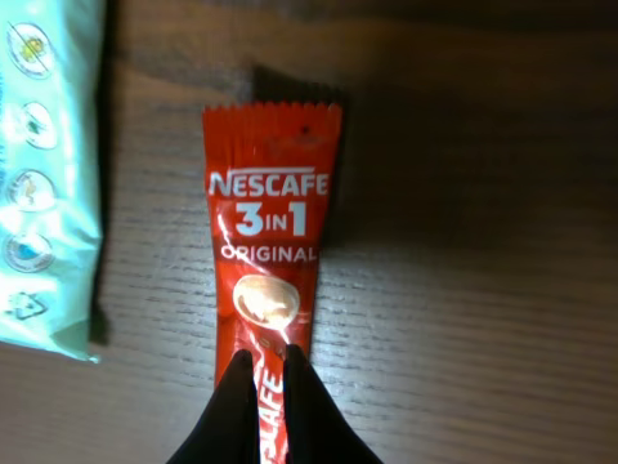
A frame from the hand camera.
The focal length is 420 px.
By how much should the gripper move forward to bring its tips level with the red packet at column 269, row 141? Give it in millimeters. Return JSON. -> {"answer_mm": 28}
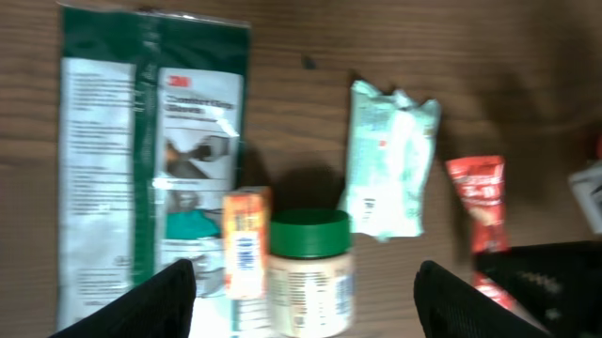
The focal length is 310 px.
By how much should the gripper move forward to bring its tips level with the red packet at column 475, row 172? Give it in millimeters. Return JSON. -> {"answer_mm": 154}
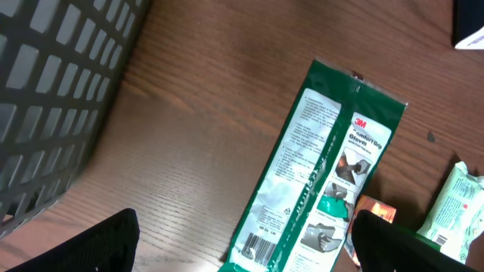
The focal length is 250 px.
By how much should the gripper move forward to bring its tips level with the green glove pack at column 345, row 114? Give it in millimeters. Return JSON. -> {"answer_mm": 223}
